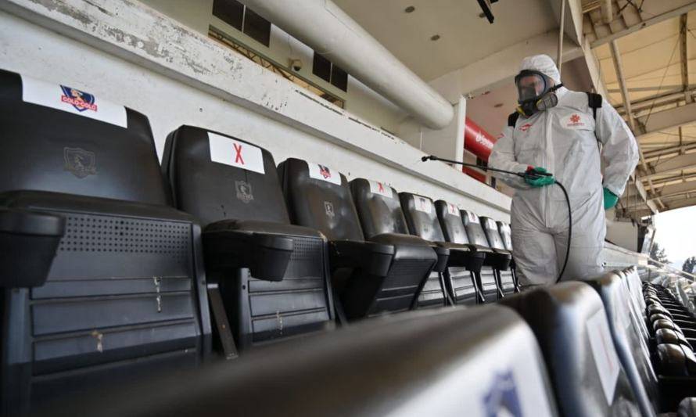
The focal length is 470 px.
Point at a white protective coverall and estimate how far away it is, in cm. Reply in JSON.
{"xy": [569, 167], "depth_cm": 235.6}
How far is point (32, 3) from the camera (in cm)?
150.1
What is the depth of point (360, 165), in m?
3.171
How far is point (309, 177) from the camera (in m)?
2.012
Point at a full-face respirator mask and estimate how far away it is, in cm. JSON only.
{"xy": [535, 92], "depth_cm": 249.2}
